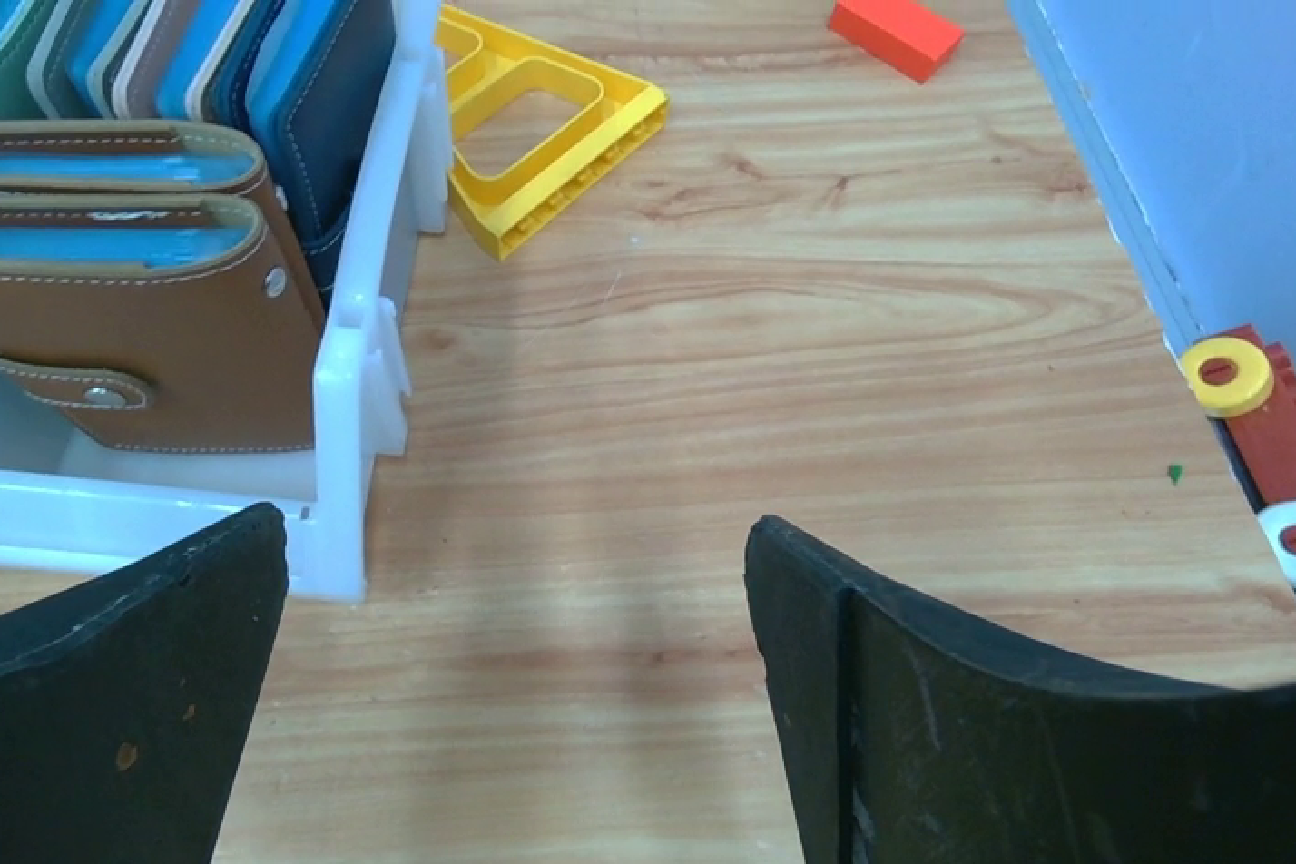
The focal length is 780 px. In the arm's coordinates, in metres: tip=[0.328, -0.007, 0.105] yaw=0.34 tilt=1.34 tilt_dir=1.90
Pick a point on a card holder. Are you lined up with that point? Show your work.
Card holder: pixel (118, 298)
Going straight down, the gripper lands at: (521, 629)
Error right in the image ≈ -0.085 m
Error up in the image ≈ 0.049 m
Image right, in the arm's axes = (cos(yaw), sin(yaw)) = (cos(0.34), sin(0.34)) = (0.943, 0.333)
Image up, in the arm's axes = (-sin(yaw), cos(yaw)) = (-0.333, 0.943)
Move = error right × image right + error up × image up = -0.085 × (0.943, 0.333) + 0.049 × (-0.333, 0.943) = (-0.096, 0.018) m
Goal = tip + move = (0.328, -0.007) + (-0.096, 0.018) = (0.232, 0.011) m
Distance to move = √((-0.096)² + 0.018²) = 0.098 m
Lined up (within 0.02 m)? 0.098 ≥ 0.02, so no
